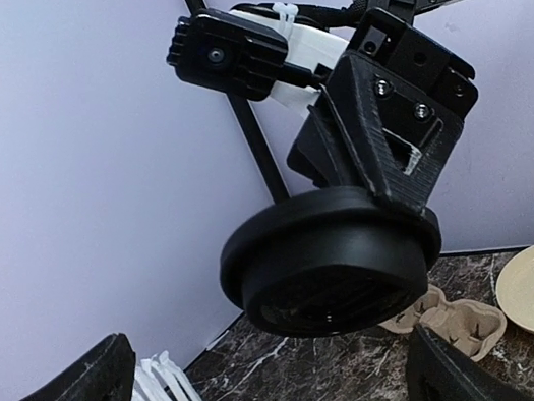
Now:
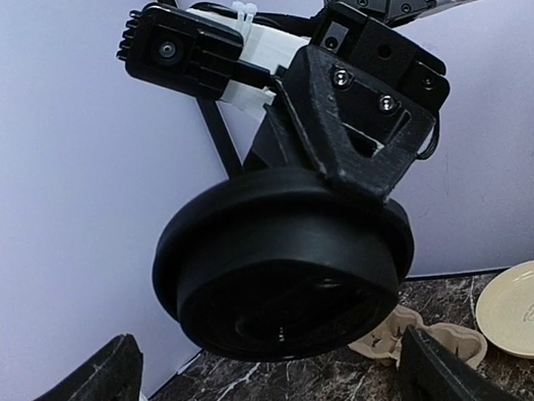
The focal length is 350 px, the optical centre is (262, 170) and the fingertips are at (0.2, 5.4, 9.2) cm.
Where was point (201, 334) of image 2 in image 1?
[265, 319]
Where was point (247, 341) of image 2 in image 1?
[301, 322]
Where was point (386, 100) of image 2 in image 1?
[421, 108]
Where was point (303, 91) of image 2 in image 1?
[349, 104]
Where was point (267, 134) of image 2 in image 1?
[313, 137]
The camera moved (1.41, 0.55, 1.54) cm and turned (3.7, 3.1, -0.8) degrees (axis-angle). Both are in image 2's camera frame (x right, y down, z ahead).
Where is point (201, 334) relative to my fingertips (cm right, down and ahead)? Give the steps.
In image 1: (265, 319)
Lens distortion: too large to triangulate
Depth ≈ 10.2 cm
Right of the camera ≈ -1.9 cm
Down from the camera ≈ 5.2 cm
Offset = (right, down, depth) − fingertips = (-1.9, 5.2, 10.2) − (0.2, 5.4, 9.2) = (-2.1, -0.2, 1.0) cm
If I closed now, would that point be between the fingertips? maybe
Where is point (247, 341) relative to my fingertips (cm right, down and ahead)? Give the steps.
In image 1: (301, 322)
Lens distortion: too large to triangulate
Depth ≈ 10.7 cm
Right of the camera ≈ -0.5 cm
Down from the camera ≈ 5.7 cm
Offset = (right, down, depth) − fingertips = (-0.5, 5.7, 10.7) − (0.2, 5.4, 9.2) = (-0.7, 0.3, 1.5) cm
If I closed now, would that point be between the fingertips? maybe
